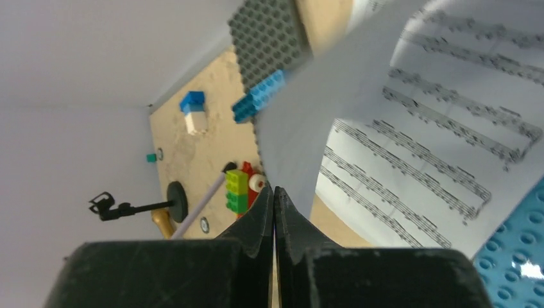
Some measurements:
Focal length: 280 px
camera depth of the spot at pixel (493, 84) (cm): 20.7
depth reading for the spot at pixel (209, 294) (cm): 3.0
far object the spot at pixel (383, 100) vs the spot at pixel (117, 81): spot at pixel (117, 81)
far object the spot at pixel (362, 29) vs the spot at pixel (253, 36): spot at pixel (253, 36)
